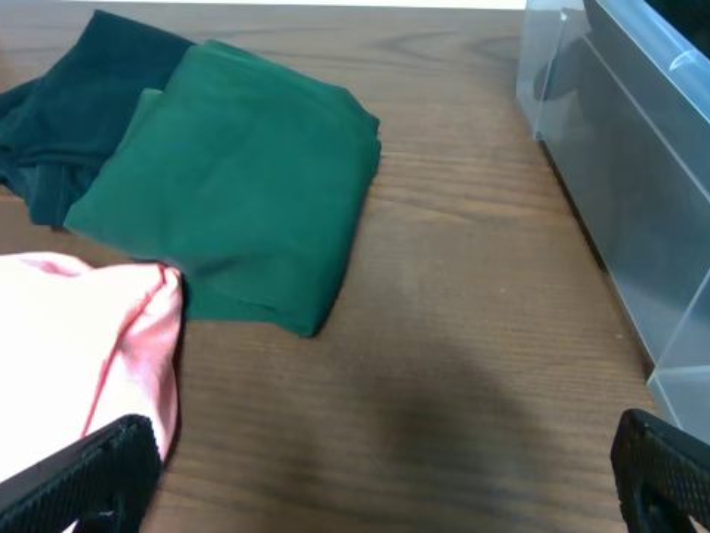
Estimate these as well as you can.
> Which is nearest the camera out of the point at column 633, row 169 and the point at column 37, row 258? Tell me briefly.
Closer: the point at column 633, row 169
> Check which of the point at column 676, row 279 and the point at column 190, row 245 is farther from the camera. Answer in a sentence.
The point at column 190, row 245, it's more distant.
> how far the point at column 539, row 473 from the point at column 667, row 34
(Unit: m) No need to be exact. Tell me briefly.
About 0.19 metres, straight-line.
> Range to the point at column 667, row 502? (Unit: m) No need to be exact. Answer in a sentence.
It's roughly 0.08 metres from the lens.
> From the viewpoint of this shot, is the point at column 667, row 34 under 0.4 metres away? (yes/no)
Yes.
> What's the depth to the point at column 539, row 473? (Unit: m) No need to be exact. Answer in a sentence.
I'd say 0.21 metres.
